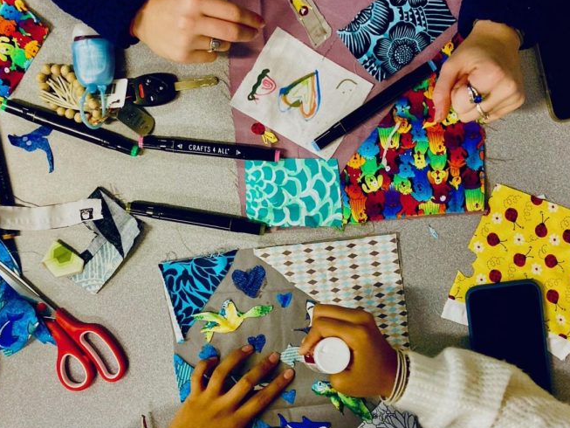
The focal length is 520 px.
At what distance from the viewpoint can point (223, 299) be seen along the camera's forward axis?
0.81m

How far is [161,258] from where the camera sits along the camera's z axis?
821mm

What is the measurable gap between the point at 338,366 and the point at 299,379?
0.15 meters

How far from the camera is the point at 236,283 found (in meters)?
0.81

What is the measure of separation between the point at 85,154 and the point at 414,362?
57 cm

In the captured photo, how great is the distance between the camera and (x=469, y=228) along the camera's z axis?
0.78 metres

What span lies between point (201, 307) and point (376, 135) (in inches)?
14.7

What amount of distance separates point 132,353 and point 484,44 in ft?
2.25

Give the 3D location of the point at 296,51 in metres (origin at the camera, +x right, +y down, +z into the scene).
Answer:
(0.02, -0.24, 0.78)

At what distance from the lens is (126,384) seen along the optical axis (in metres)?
0.84

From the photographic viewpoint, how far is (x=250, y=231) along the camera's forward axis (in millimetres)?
789

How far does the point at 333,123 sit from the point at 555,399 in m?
0.50

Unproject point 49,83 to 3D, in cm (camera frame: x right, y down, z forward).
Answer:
(-35, -19, 80)

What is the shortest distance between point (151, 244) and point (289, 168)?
0.80 ft

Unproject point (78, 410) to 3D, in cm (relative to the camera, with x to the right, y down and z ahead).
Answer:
(-32, 31, 85)

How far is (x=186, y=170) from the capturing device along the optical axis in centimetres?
81

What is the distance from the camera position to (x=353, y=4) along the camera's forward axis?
30.3 inches

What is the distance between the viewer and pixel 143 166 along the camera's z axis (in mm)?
814

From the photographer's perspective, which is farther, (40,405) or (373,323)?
(40,405)
